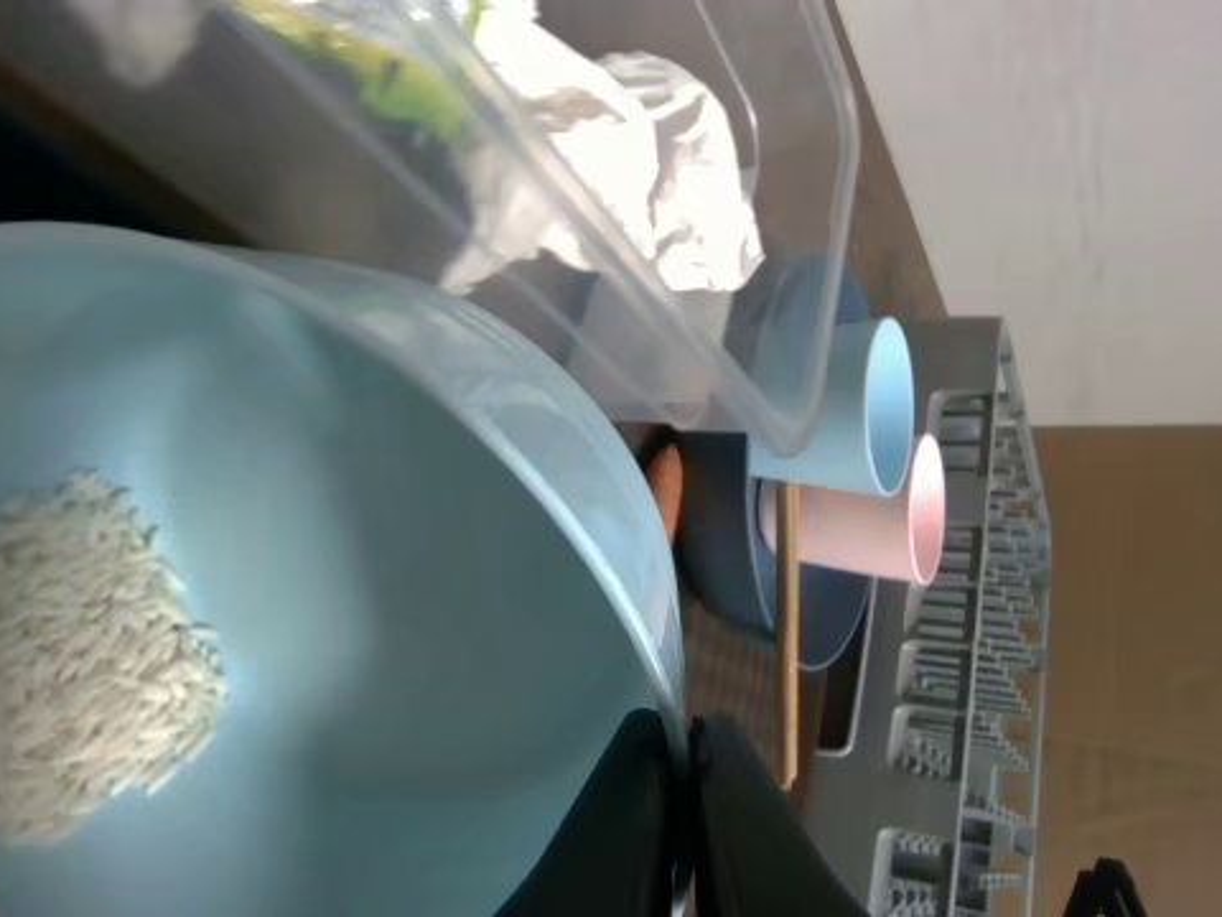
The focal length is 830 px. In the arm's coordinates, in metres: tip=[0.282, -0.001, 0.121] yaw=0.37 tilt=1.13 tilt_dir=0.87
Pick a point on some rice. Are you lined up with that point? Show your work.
Rice: at (34, 661)
Spot straight below the gripper: (169, 648)
Error right in the image ≈ -0.016 m
Error up in the image ≈ 0.000 m
Image right, in the arm's axes = (cos(yaw), sin(yaw)) = (cos(0.37), sin(0.37)) = (0.932, 0.362)
Image up, in the arm's axes = (-sin(yaw), cos(yaw)) = (-0.362, 0.932)
Move = error right × image right + error up × image up = -0.016 × (0.932, 0.362) + 0.000 × (-0.362, 0.932) = (-0.015, -0.006) m
New position = tip + move = (0.282, -0.001) + (-0.015, -0.006) = (0.267, -0.007) m
Length of the move = √((-0.015)² + (-0.006)²) = 0.016 m
Lined up (within 0.02 m)? 0.016 < 0.02, so yes
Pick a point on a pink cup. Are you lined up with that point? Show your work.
Pink cup: at (871, 536)
Spot straight below the gripper: (169, 648)
Error right in the image ≈ 0.309 m
Error up in the image ≈ -0.005 m, ignoring height (the point only appears above the landing spot because of the viewpoint)
Image right, in the arm's axes = (cos(yaw), sin(yaw)) = (cos(0.37), sin(0.37)) = (0.932, 0.362)
Image up, in the arm's axes = (-sin(yaw), cos(yaw)) = (-0.362, 0.932)
Move = error right × image right + error up × image up = 0.309 × (0.932, 0.362) + (-0.005) × (-0.362, 0.932) = (0.290, 0.107) m
New position = tip + move = (0.282, -0.001) + (0.290, 0.107) = (0.572, 0.106) m
Length of the move = √(0.290² + 0.107²) = 0.309 m
Lined up (within 0.02 m)? 0.309 ≥ 0.02, so no
